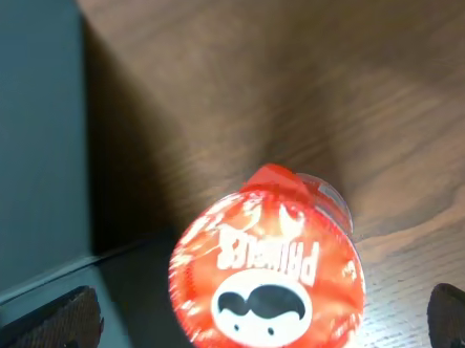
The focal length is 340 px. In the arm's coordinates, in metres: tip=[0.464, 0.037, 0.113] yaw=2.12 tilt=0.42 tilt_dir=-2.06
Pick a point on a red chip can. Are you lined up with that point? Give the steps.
Red chip can: pixel (268, 277)
Where the gripper would land: (277, 276)
Offset right in the picture ≈ -0.003 m
Offset up in the picture ≈ -0.001 m
Picture right, in the arm's axes = (cos(yaw), sin(yaw)) = (cos(2.12), sin(2.12)) = (-0.522, 0.853)
Picture up, in the arm's axes = (-sin(yaw), cos(yaw)) = (-0.853, -0.522)
Move = offset right × picture right + offset up × picture up = -0.003 × (-0.522, 0.853) + (-0.001) × (-0.853, -0.522) = (0.002, -0.002) m
Goal = tip + move = (0.464, 0.037) + (0.002, -0.002) = (0.466, 0.035) m
Distance to move = √(0.002² + (-0.002)²) = 0.003 m
Lined up (within 0.02 m)? 0.003 < 0.02, so yes
